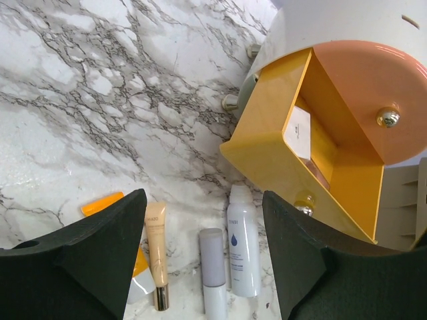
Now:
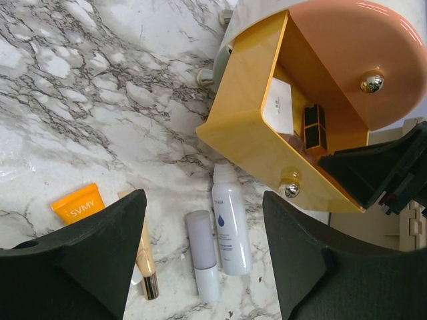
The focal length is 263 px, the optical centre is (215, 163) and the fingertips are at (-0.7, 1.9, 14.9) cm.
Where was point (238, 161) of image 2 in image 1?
[256, 182]
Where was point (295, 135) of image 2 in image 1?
[312, 162]
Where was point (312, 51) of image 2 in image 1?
[332, 85]
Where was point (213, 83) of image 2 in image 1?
[237, 108]
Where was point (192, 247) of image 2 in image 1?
[203, 263]
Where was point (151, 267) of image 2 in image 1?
[164, 278]
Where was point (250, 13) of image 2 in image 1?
[276, 49]
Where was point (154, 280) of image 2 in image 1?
[165, 291]
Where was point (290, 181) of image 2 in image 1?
[304, 204]
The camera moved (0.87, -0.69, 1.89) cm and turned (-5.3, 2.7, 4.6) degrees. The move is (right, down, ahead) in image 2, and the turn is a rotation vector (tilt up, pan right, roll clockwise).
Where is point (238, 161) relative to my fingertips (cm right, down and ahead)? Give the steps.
Same point in image 1: (256, 182)
Lens distortion: small
Without the rotation = (256, 182) rotated by (5.3, -2.7, -4.6) degrees = (244, 155)
Shift in x = 244 − 238 = 6 px, too small to triangulate
Estimated depth ≈ 26.4 cm
Right of the camera = (x − centre x) × depth / focal length = (238 − 215) × 26.4 / 263 = 2.3 cm
Down from the camera = (y − centre y) × depth / focal length = (161 − 163) × 26.4 / 263 = -0.2 cm
From the fingertips = (right, down, depth) − fingertips = (2.3, -0.2, 26.4) − (-0.7, 1.9, 14.9) = (3.0, -2.1, 11.5) cm
Is that point where the fingertips would close? no
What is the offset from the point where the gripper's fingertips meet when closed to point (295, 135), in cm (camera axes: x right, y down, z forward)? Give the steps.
Same point in image 1: (312, 162)
Lens distortion: small
Without the rotation = (312, 162) rotated by (5.3, -2.7, -4.6) degrees = (297, 131)
Shift in y = 131 − 135 = -4 px, too small to triangulate
Estimated depth ≈ 34.1 cm
Right of the camera = (x − centre x) × depth / focal length = (295 − 215) × 34.1 / 263 = 10.4 cm
Down from the camera = (y − centre y) × depth / focal length = (135 − 163) × 34.1 / 263 = -3.6 cm
From the fingertips = (right, down, depth) − fingertips = (10.4, -3.6, 34.1) − (-0.7, 1.9, 14.9) = (11.1, -5.5, 19.2) cm
Is that point where the fingertips would close? no
